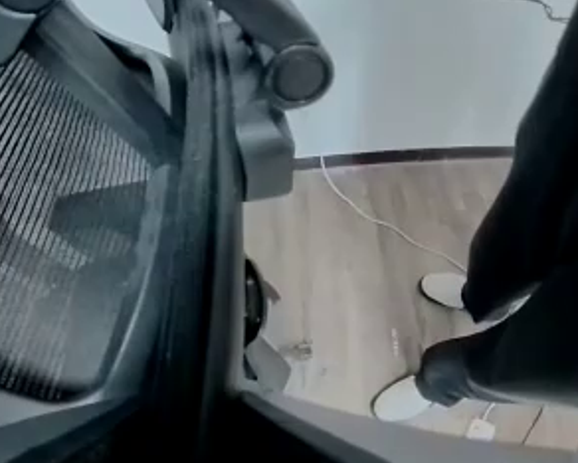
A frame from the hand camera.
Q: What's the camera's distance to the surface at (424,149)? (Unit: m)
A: Approx. 1.325 meters
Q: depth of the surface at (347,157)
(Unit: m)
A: Approx. 1.302 meters
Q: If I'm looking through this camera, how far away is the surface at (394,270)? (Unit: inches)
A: Approx. 43.5 inches
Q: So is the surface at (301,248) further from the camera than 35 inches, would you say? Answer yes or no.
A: Yes
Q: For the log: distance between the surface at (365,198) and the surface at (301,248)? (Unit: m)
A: Approx. 0.339 meters
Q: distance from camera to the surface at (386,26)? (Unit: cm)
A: Approx. 93.7 centimeters
